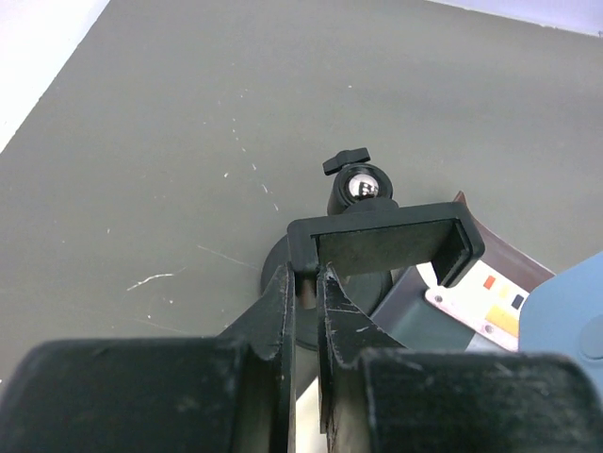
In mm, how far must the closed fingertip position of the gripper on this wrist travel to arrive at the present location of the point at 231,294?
186

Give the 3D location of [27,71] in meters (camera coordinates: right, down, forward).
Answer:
(-0.305, -0.170, 0.398)

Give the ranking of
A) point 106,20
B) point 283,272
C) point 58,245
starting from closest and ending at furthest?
point 283,272
point 58,245
point 106,20

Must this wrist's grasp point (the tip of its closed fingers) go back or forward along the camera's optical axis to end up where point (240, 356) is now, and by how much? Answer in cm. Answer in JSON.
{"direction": "back", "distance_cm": 11.6}

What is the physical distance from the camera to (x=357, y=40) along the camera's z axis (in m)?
0.439

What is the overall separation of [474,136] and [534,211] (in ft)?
0.323

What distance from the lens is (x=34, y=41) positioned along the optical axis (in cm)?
40.3

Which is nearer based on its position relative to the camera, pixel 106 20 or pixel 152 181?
pixel 152 181

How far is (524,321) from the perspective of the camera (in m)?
0.139

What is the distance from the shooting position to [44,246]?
0.331 m

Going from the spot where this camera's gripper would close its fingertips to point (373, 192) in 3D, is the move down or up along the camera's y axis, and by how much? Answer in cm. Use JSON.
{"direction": "up", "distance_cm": 3.5}

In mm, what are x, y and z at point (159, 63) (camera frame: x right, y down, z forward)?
(-168, -186, 417)

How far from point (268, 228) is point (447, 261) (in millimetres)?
216

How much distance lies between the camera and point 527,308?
0.140m

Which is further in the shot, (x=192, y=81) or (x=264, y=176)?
(x=192, y=81)

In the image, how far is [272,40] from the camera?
436mm

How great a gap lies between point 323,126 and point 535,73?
0.265m

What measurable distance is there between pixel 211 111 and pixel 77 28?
0.686ft

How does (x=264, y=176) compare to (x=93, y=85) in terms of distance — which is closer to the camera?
(x=264, y=176)

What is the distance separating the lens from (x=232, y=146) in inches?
14.84

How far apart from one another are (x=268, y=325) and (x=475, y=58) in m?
0.464

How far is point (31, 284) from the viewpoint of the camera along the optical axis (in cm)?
31.8

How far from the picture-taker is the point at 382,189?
16.6 cm

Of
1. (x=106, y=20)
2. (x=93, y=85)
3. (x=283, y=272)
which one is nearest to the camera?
(x=283, y=272)

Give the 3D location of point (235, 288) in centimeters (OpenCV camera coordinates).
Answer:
(-6.2, 5.3, 32.1)

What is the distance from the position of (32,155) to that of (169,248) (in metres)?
0.180

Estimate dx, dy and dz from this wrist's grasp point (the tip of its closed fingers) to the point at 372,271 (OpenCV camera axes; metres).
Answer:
(0.027, 0.000, 0.007)
